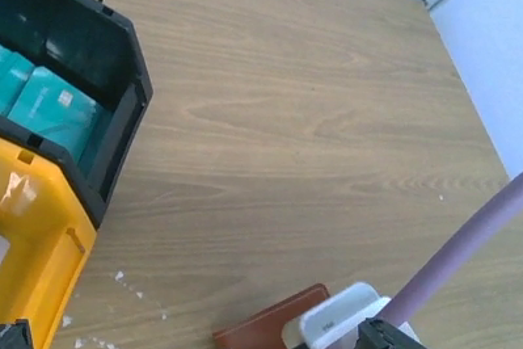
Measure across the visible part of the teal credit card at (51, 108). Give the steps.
Physical span ≈ 5.2 cm
Opposite edges: (22, 90), (89, 132)
Span in the image = √((89 − 22)² + (132 − 90)²) = 79 px
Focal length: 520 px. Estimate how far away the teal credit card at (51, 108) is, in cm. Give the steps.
Depth = focal length × physical span / span in the image = 520 × 5.2 / 79 = 34.2 cm
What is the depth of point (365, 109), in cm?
55.3
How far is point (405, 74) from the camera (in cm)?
62.7
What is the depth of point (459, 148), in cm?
61.2
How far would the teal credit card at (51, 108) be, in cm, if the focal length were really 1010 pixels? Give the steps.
Depth = focal length × physical span / span in the image = 1010 × 5.2 / 79 = 66.5 cm
